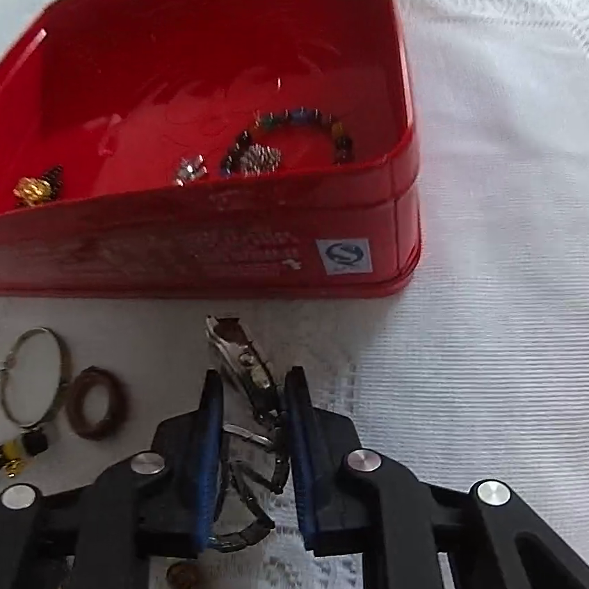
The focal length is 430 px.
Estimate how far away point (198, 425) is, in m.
0.10
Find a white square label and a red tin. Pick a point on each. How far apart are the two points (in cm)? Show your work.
White square label: pixel (343, 257), depth ≈ 12.5 cm
Red tin: pixel (147, 69), depth ≈ 27.5 cm
Difference across the image ≈ 17.5 cm
Depth difference = 27.5 − 12.5 = 15.0 cm
Distance = √(difference across the image² + depth difference²) = √(17.5² + 15.0²) = 23.0 cm
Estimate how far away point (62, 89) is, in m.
0.30
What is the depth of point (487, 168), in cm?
15.3
